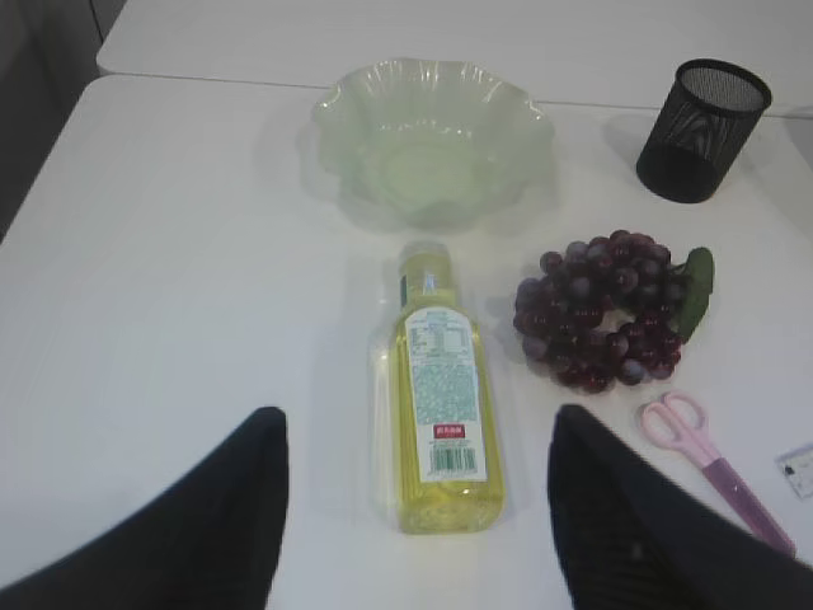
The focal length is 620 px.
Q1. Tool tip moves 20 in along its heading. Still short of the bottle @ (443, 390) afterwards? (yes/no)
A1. no

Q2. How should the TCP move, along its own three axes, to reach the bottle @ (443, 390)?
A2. right 1.8 cm, then down 12.0 cm, then forward 22.4 cm

